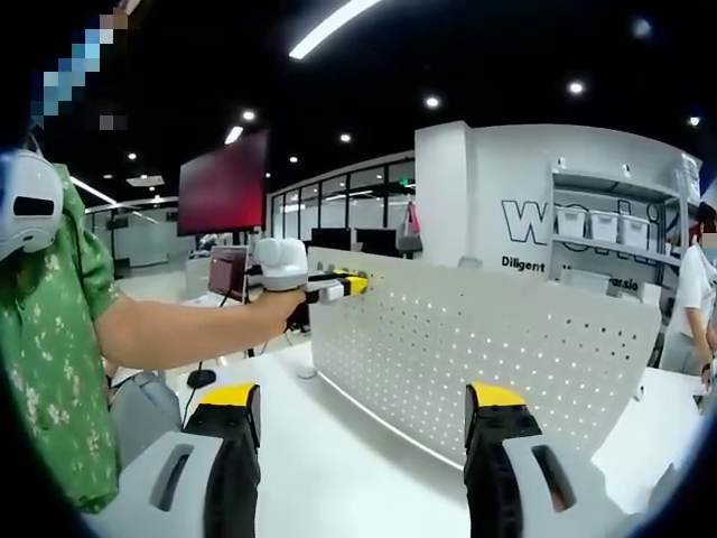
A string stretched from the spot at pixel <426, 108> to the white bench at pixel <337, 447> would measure 3.5 m.
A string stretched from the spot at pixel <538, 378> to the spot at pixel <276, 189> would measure 6.7 m.
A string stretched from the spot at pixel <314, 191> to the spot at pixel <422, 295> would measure 5.5 m.
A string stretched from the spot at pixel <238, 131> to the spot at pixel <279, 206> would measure 3.8 m.
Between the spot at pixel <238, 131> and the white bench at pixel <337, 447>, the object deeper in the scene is the spot at pixel <238, 131>.
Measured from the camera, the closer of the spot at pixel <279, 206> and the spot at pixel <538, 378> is the spot at pixel <538, 378>.
